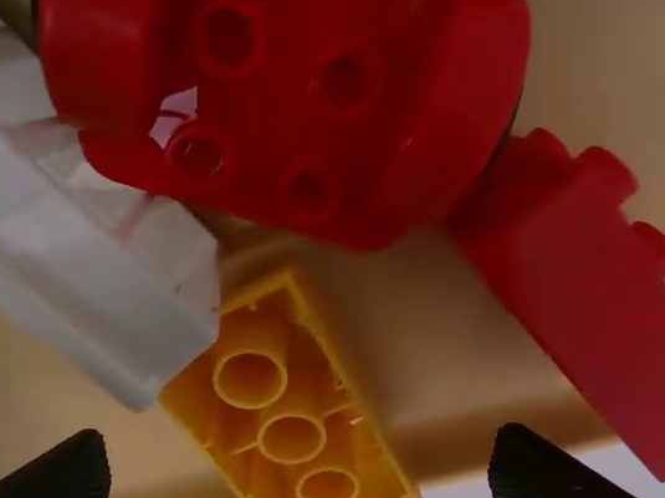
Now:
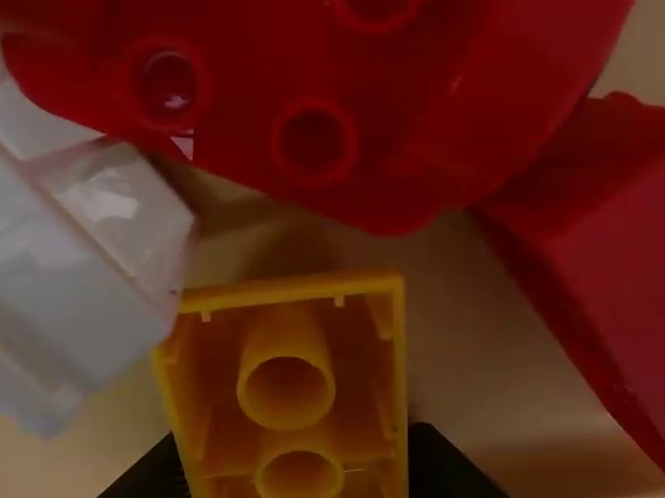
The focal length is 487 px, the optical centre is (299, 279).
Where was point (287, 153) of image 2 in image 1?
[290, 200]
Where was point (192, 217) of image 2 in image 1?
[216, 244]
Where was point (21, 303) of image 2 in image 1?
[121, 322]
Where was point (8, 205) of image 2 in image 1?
[110, 258]
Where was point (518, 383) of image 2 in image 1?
[490, 358]
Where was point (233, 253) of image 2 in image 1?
[249, 267]
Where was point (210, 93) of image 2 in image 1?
[232, 162]
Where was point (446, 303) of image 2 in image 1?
[425, 296]
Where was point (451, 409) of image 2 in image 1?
[436, 382]
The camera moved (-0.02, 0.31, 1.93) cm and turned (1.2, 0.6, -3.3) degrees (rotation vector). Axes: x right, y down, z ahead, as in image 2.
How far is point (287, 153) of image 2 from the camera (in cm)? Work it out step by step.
In image 1: (290, 200)
Lens distortion: small
With the camera's turn undone = (290, 200) rotated by (-1.2, -0.6, 3.3) degrees = (289, 210)
Shift in y = 210 - 153 = 57 px
Pixels from centre = 210 - 279 = -69 px
Depth = (focal length * move down - pixels from centre * move ahead) / shift = (487 * 0.31 - (-69) * 1.93) / 57 = (150.97 - (-133.17)) / 57 = 284.14 / 57 = 5.0 cm
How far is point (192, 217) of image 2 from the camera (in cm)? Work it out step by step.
In image 1: (216, 244)
Lens distortion: small
With the camera's turn undone = (216, 244) rotated by (-1.2, -0.6, 3.3) degrees = (213, 249)
Shift in y = 249 - 217 = 32 px
Pixels from centre = 249 - 279 = -30 px
Depth = (focal length * move down - pixels from centre * move ahead) / shift = (487 * 0.31 - (-30) * 1.93) / 32 = (150.97 - (-57.9)) / 32 = 208.87 / 32 = 6.5 cm
